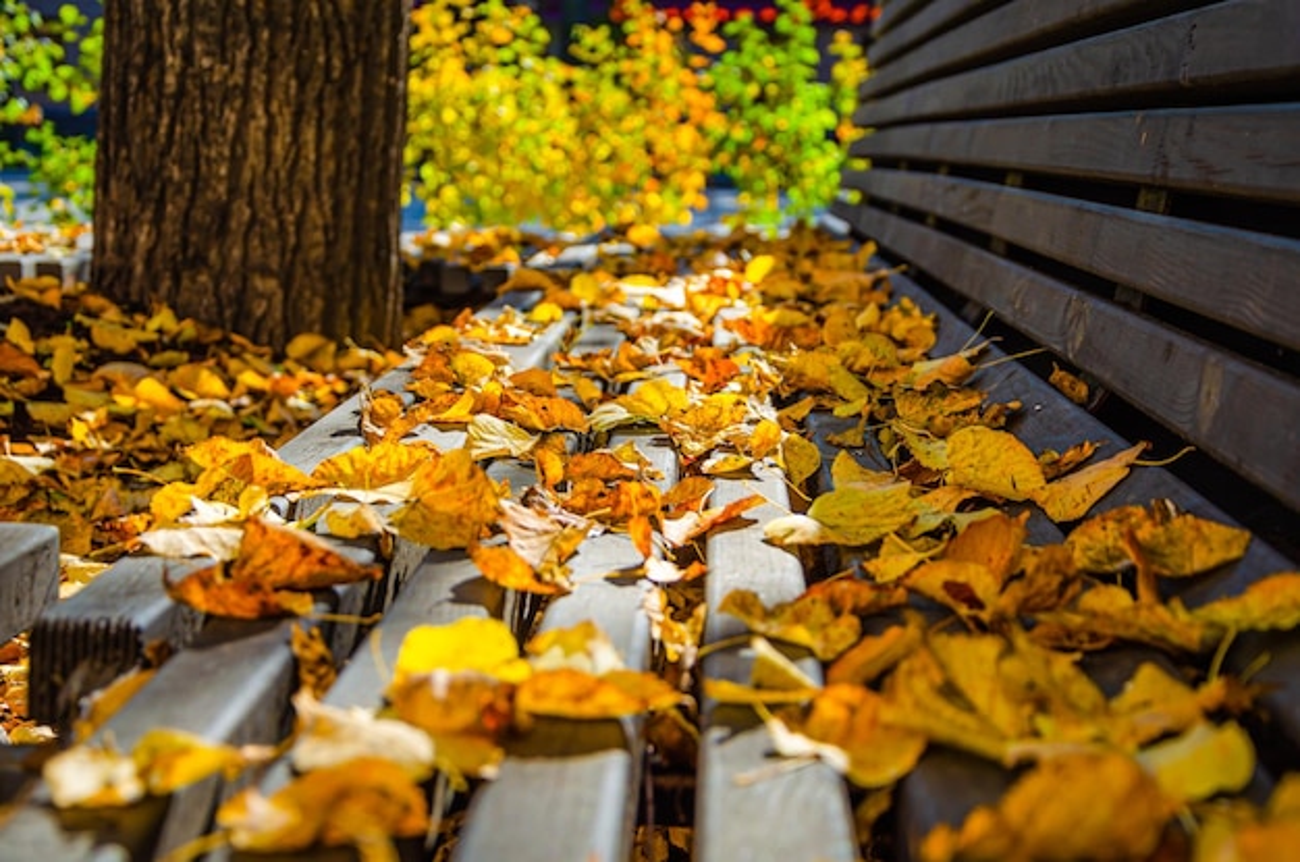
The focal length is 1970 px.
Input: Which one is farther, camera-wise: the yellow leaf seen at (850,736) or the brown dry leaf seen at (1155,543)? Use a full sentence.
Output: Seen from the camera, of the yellow leaf seen at (850,736) and the brown dry leaf seen at (1155,543) the further one is the brown dry leaf.
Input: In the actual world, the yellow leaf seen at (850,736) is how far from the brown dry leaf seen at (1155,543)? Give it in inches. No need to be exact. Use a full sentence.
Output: Measured in 3D, the distance from the yellow leaf seen at (850,736) to the brown dry leaf seen at (1155,543) is 7in.
